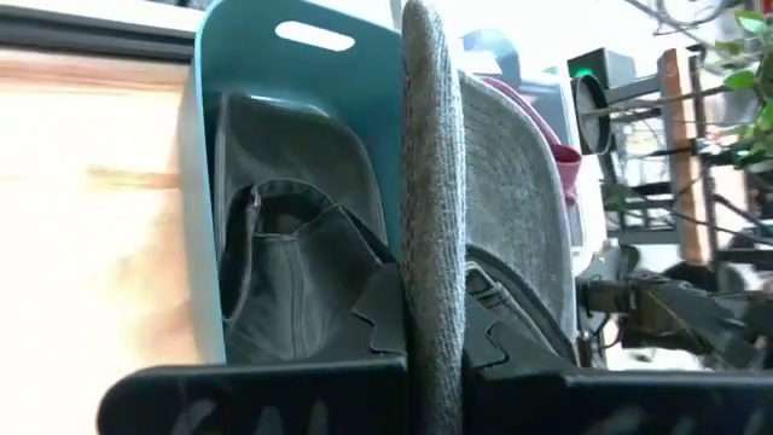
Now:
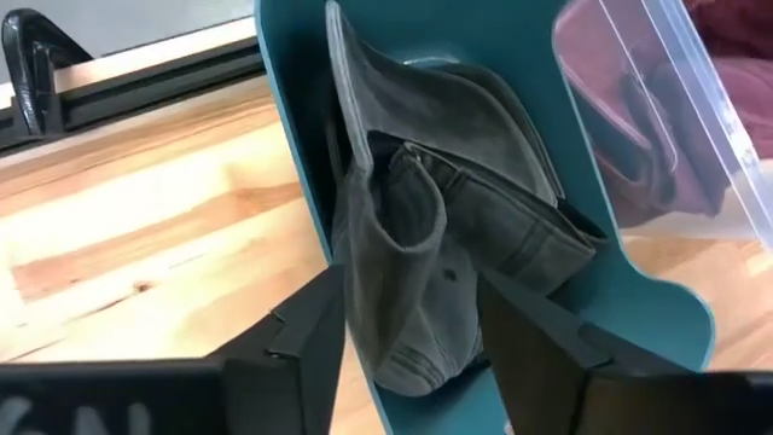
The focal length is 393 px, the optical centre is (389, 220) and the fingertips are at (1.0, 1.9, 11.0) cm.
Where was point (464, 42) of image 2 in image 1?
[334, 99]
